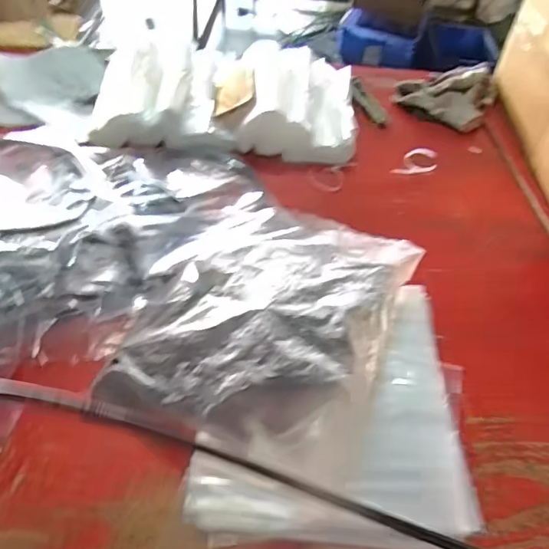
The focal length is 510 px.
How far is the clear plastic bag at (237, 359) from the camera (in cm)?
61.7
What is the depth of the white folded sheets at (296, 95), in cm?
94.1
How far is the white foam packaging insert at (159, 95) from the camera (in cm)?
91.8
